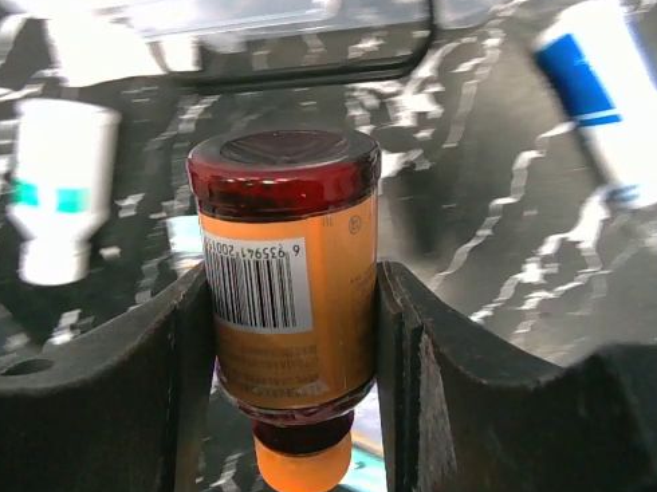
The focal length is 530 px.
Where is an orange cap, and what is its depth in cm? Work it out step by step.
Pixel: (298, 476)
Opposite edges: (258, 468), (348, 464)
Apparent size = √((348 - 258)² + (468 - 464)²) = 90 px
Physical size ≈ 2.4 cm
Distance = focal length · physical size / apparent size = 530 · 2.4 / 90 = 14.1 cm
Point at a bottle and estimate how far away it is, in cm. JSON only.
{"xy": [287, 199], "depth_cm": 10.6}
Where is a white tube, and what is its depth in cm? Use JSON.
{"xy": [66, 138], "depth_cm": 26.8}
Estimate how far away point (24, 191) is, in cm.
27.5
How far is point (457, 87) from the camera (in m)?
0.244
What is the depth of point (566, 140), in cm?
23.4
